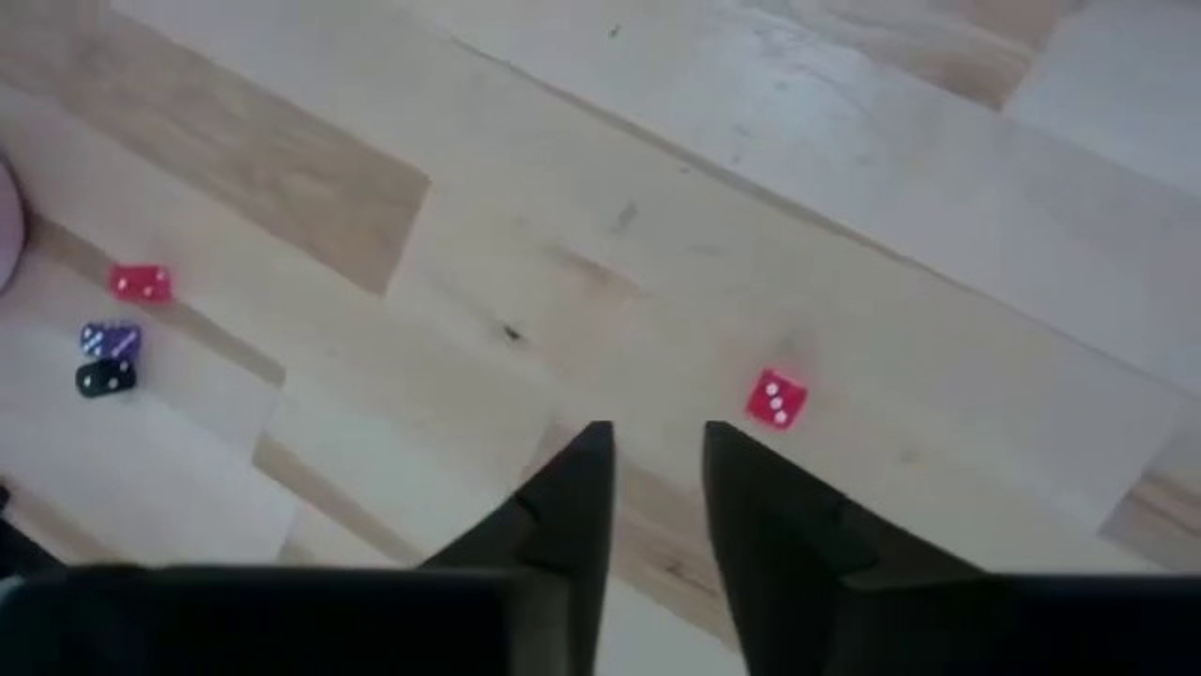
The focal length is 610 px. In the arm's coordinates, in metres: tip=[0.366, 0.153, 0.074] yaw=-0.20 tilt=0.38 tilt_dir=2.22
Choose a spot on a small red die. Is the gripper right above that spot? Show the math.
Small red die: at (777, 397)
Going straight down, the gripper lands at: (713, 369)
Error right in the image ≈ 0.020 m
Error up in the image ≈ -0.005 m
Image right, in the arm's axes = (cos(yaw), sin(yaw)) = (cos(-0.20), sin(-0.20)) = (0.980, -0.199)
Image up, in the arm's axes = (-sin(yaw), cos(yaw)) = (0.199, 0.980)
Move = error right * image right + error up * image up = 0.020 * (0.980, -0.199) + (-0.005) * (0.199, 0.980) = (0.019, -0.009) m
Goal = tip + move = (0.366, 0.153) + (0.019, -0.009) = (0.385, 0.144) m
Length of the move = sqrt(0.019^2 + (-0.009)^2) = 0.021 m
Lined up (within 0.02 m)? 0.021 >= 0.02, so no
